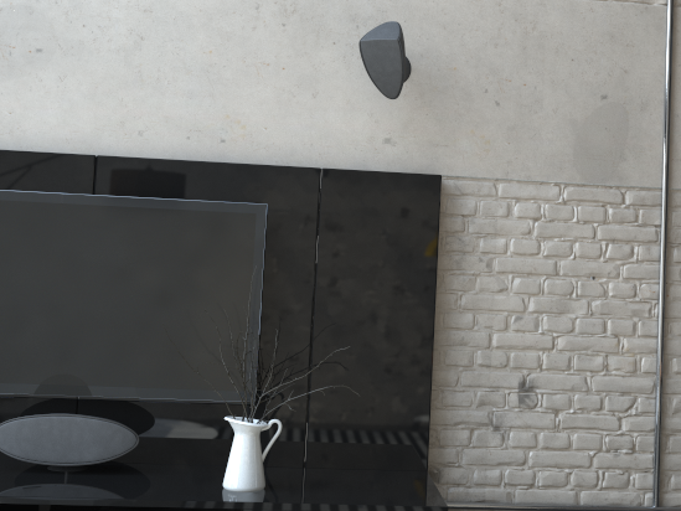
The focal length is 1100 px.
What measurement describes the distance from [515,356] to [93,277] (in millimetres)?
1695

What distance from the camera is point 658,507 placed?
4487 mm

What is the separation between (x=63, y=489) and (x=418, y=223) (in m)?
1.62

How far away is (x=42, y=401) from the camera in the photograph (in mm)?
4331

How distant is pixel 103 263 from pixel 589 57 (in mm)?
2133

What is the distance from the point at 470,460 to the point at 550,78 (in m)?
1.60

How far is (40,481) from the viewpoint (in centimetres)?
396

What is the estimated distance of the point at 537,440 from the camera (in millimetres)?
4508

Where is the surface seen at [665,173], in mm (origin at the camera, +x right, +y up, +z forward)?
(1357, 341, 4490)

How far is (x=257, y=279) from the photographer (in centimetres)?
430

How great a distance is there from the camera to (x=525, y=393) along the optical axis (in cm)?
450

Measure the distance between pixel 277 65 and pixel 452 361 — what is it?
4.59 feet

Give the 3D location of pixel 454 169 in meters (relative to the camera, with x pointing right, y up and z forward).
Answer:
(0.47, 0.35, 4.48)

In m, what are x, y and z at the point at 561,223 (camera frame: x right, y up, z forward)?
(0.91, 0.13, 4.50)

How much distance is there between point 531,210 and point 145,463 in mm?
1816

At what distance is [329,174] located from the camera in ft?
14.3

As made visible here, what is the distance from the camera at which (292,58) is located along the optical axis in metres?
4.45

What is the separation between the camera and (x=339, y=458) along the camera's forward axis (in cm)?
437
